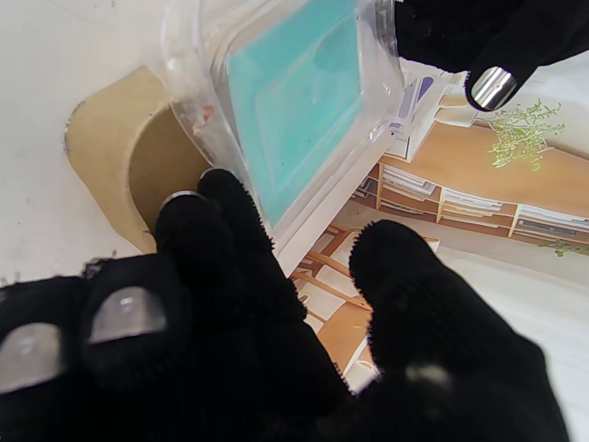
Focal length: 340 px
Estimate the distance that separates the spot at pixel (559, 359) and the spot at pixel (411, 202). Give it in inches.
roughly 13.7 in
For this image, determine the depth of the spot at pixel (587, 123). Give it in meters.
roughly 0.743 m
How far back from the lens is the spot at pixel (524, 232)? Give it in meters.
roughly 0.625 m
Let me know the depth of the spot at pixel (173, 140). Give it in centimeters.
roughly 12.5 cm
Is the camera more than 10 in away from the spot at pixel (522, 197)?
yes
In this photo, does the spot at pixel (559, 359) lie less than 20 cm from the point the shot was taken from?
no
